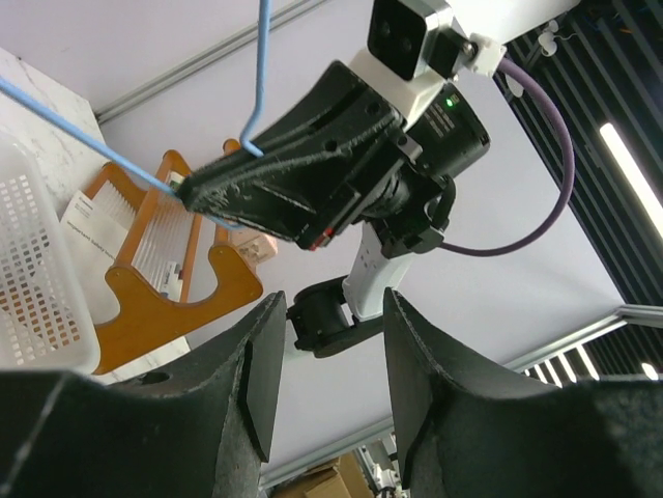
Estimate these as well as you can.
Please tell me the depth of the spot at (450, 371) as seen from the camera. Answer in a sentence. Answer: From the viewpoint of this photo, the spot at (450, 371) is 7.8cm away.
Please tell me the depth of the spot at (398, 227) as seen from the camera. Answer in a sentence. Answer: From the viewpoint of this photo, the spot at (398, 227) is 37.1cm away.
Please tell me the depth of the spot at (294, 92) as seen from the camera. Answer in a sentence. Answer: From the viewpoint of this photo, the spot at (294, 92) is 103.5cm away.
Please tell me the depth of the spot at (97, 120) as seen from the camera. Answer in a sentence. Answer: From the viewpoint of this photo, the spot at (97, 120) is 107.3cm away.
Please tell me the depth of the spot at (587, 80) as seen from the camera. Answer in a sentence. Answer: From the viewpoint of this photo, the spot at (587, 80) is 225.7cm away.
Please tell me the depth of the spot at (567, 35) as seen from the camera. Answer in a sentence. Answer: From the viewpoint of this photo, the spot at (567, 35) is 227.9cm away.
